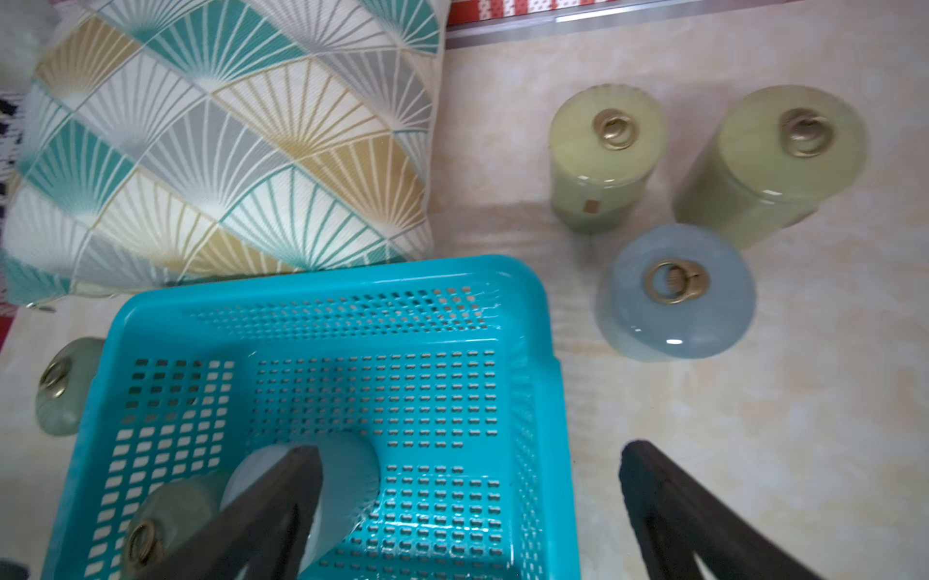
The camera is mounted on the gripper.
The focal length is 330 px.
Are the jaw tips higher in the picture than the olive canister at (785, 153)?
no
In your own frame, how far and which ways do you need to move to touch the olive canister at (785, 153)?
20.1 cm right, 6.6 cm up and 15.8 cm forward
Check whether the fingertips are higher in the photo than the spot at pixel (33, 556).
yes
